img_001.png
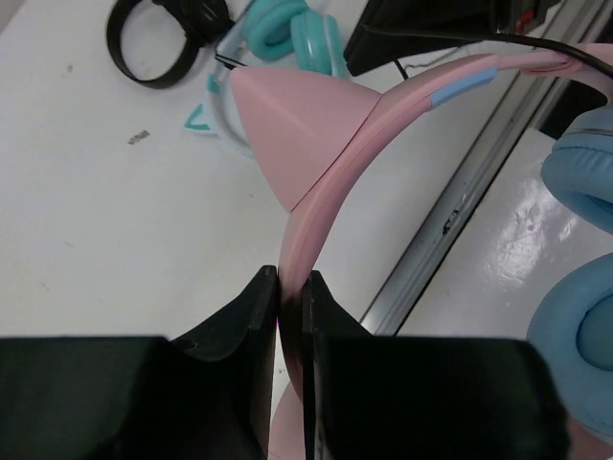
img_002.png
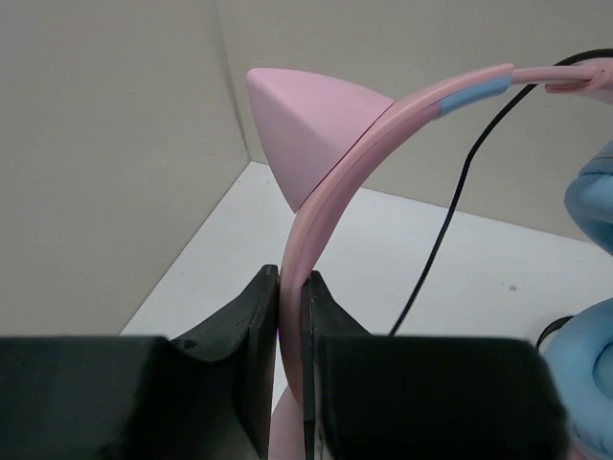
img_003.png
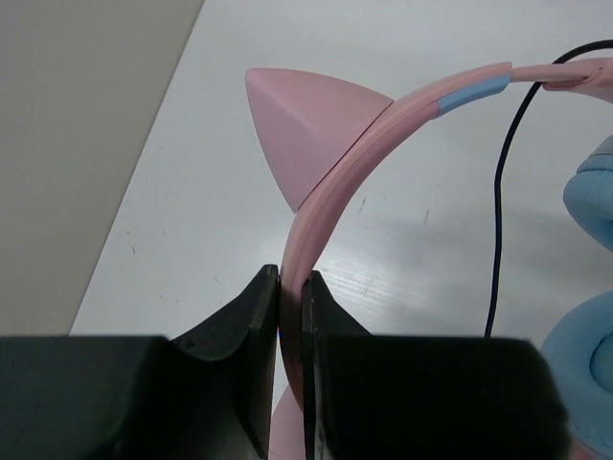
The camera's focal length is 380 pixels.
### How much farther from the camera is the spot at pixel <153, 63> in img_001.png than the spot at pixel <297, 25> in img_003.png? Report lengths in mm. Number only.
86

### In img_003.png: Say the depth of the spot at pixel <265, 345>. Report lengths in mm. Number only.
102

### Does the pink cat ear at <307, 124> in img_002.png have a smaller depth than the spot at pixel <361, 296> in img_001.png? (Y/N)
Y

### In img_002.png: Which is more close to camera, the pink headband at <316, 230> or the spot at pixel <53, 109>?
pink headband at <316, 230>

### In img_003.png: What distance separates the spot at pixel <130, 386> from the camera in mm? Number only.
33

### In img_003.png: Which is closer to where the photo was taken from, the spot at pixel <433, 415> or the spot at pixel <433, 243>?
spot at pixel <433, 415>

